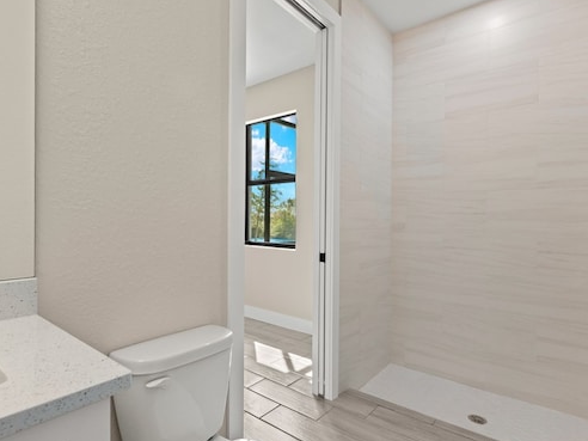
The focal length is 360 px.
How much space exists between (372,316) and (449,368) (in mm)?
649

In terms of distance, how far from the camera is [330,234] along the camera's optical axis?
2.22 metres

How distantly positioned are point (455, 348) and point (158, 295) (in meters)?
2.17

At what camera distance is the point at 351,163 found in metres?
2.36

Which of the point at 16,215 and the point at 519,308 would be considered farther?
the point at 519,308

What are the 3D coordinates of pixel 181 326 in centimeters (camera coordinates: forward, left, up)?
(131, 42, -39)

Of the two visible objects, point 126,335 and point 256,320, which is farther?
point 256,320

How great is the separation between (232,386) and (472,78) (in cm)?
244

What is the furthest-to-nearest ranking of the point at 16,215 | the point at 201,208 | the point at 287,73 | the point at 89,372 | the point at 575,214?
1. the point at 287,73
2. the point at 575,214
3. the point at 201,208
4. the point at 16,215
5. the point at 89,372

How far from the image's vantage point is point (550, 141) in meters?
2.23

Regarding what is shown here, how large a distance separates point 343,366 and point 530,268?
1323 millimetres

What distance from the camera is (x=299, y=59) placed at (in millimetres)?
3277

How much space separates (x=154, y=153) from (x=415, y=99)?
2157 mm

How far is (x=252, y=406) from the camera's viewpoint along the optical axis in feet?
6.91

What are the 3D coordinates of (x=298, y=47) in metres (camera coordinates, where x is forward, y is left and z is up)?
(3.05, -0.03, 1.46)

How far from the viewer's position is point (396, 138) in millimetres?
2832

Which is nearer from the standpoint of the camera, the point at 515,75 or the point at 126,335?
the point at 126,335

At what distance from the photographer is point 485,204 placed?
245 centimetres

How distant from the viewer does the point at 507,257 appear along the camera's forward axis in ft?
7.80

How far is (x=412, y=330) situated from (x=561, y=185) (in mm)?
1358

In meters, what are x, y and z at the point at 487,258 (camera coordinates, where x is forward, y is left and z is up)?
(2.45, -1.29, -0.26)

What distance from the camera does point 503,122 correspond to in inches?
93.9

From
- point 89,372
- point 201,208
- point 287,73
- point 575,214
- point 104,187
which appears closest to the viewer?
point 89,372
